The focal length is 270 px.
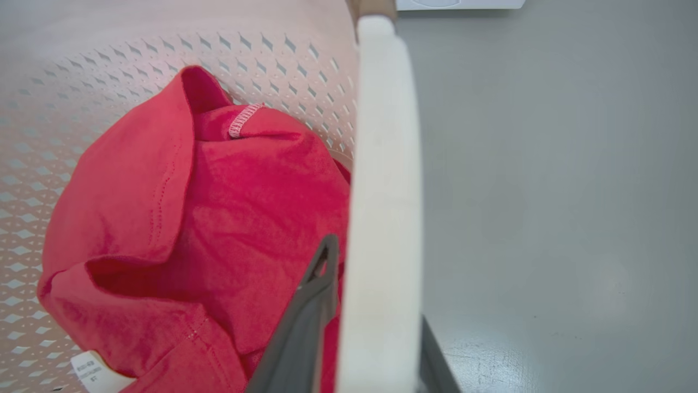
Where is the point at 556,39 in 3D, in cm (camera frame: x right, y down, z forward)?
(30.1, -26.2, 37.5)

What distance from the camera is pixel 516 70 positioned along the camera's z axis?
1.266 ft

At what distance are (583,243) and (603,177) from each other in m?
0.091

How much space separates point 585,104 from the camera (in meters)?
0.351

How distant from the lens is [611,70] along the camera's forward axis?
0.347m

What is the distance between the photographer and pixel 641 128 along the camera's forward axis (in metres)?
0.327

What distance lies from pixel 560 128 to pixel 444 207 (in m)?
0.189

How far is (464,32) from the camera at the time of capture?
0.416 meters

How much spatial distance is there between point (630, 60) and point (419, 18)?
30.8 cm

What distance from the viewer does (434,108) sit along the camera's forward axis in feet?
1.327

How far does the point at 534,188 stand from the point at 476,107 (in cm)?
14.4

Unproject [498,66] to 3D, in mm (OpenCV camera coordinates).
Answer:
(223, -228, 394)

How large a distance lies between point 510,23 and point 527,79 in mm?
101

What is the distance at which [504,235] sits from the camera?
350 mm

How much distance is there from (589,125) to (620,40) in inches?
5.39

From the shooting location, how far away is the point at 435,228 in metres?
0.370

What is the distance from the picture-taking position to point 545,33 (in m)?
0.380

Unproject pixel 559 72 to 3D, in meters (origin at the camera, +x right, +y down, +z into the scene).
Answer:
(0.297, -0.208, 0.368)
